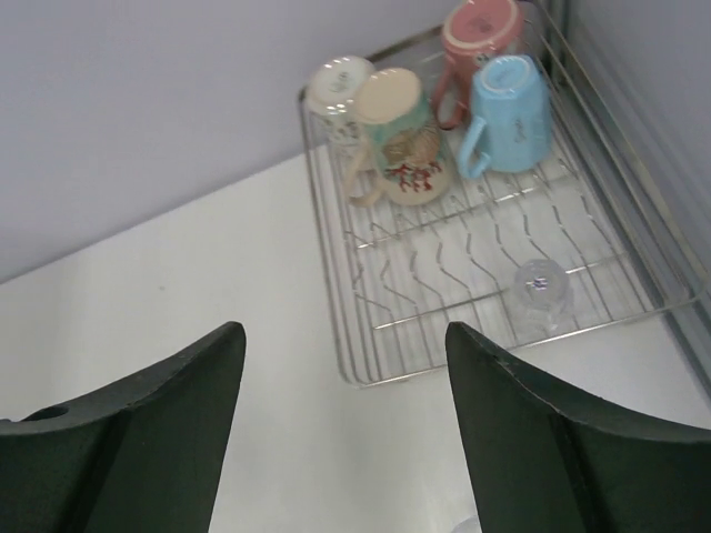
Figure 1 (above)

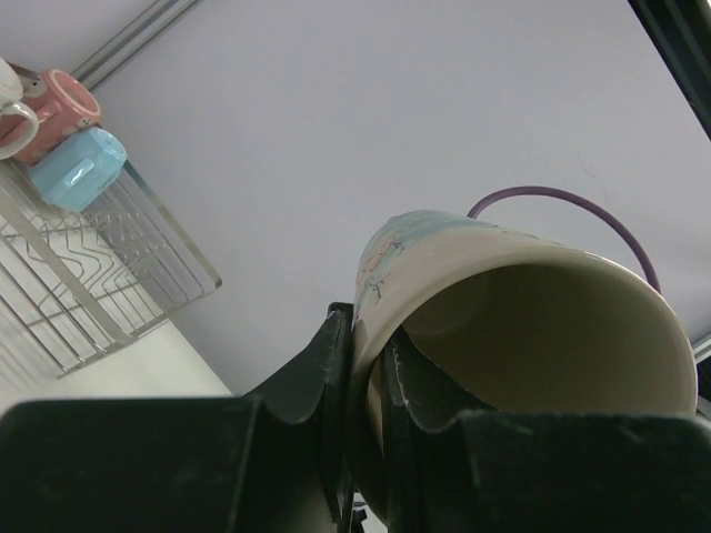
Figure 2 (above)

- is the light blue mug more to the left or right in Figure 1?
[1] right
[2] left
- [1] right
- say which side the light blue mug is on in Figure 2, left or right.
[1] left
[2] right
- [1] left
